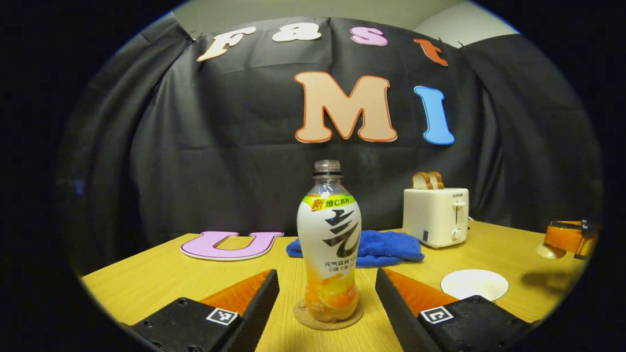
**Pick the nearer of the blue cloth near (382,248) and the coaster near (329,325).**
I'd say the coaster.

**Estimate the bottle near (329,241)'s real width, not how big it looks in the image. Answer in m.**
Around 0.053 meters across.

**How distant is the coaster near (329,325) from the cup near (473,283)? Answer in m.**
0.183 meters

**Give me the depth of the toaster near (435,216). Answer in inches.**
Roughly 16.7 inches.

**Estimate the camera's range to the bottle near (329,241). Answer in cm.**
About 15.0 centimeters from the camera.

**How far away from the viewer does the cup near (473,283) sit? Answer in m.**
Estimated at 0.144 meters.

